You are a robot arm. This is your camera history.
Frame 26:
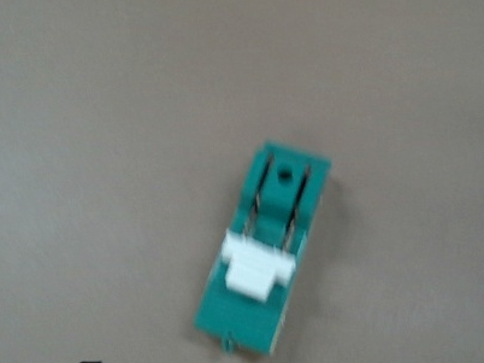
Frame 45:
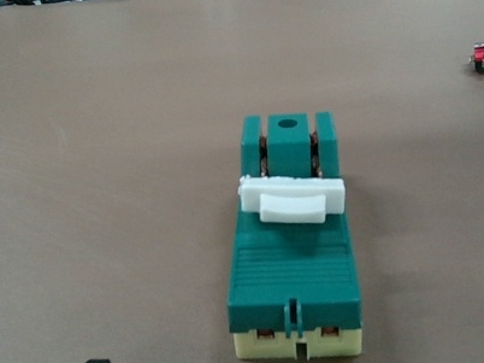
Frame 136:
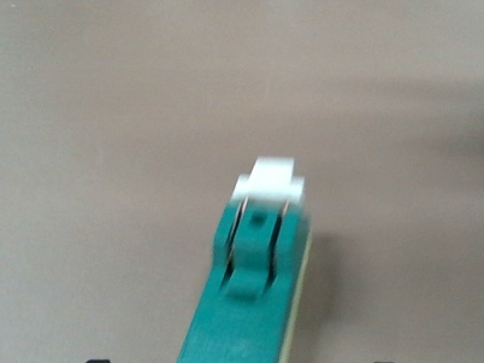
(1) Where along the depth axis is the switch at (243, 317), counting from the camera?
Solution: 216 mm.
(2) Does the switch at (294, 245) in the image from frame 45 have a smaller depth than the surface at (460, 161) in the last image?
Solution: Yes.
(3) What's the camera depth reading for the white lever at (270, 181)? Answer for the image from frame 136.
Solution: 259 mm.
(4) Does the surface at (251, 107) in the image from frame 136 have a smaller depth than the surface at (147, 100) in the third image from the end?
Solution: No.
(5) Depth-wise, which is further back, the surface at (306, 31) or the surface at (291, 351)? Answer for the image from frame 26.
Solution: The surface at (306, 31).
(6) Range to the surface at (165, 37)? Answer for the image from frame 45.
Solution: 512 mm.
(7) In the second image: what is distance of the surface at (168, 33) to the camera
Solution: 524 mm.
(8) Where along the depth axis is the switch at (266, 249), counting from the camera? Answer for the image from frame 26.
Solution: 242 mm.
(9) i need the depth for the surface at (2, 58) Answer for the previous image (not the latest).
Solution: 501 mm.
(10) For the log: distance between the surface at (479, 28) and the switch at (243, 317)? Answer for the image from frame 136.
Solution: 421 mm.
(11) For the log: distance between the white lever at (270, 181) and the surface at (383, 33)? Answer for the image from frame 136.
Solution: 306 mm.
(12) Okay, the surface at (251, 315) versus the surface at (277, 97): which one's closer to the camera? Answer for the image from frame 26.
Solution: The surface at (251, 315).
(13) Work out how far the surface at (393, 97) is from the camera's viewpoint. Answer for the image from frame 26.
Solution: 329 mm.
